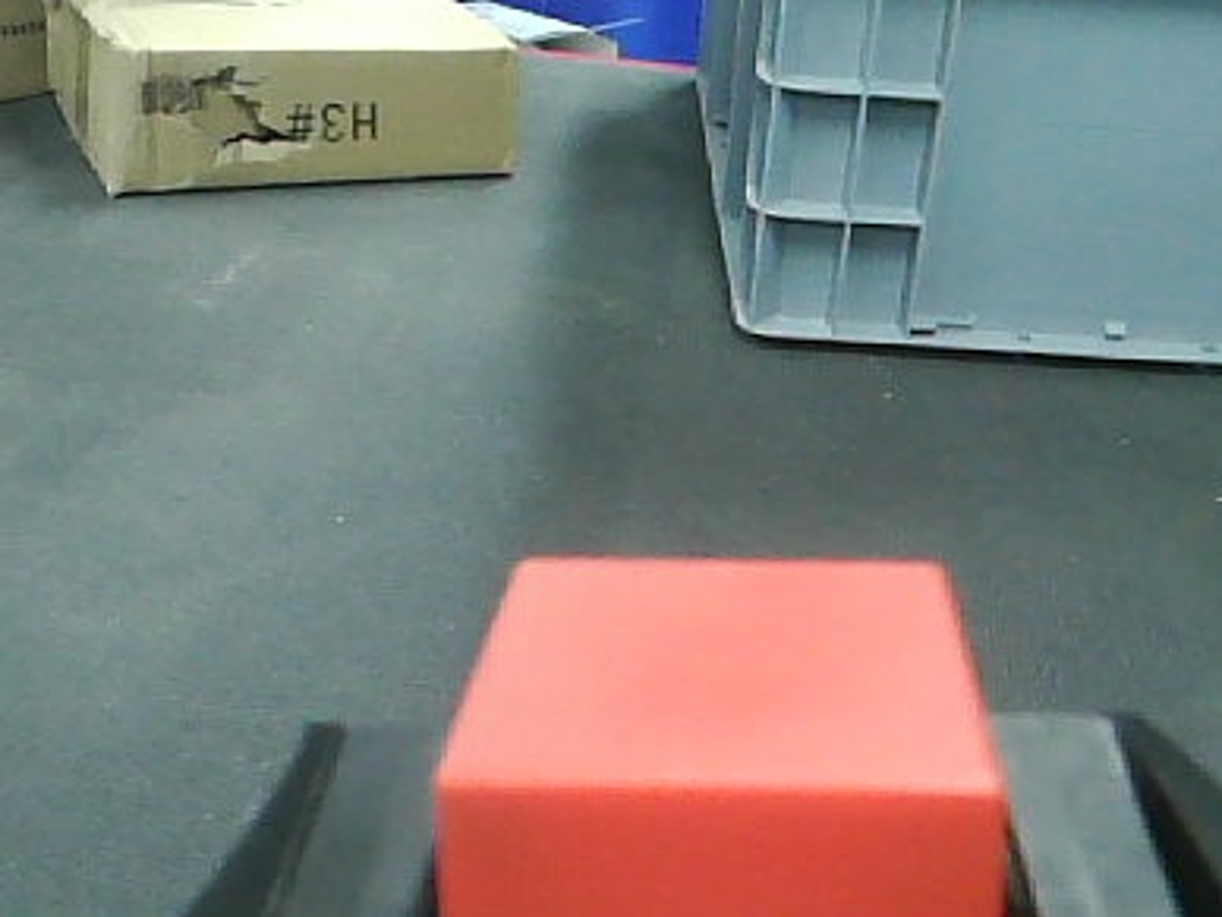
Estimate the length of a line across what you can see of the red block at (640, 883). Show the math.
Real size ~ 3.2 cm
Endpoints: (442, 883), (1003, 883)
Size in the image = 1003 - 442 = 561 px
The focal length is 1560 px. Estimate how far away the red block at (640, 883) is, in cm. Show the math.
Depth = focal length * real size / size in the image = 1560 * 3.2 / 561 = 8.9 cm
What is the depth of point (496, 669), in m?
0.101
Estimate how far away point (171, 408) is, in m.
0.686
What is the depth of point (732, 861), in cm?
8.9
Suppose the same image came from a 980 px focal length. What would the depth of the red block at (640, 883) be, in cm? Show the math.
Depth = focal length * real size / size in the image = 980 * 3.2 / 561 = 5.6 cm
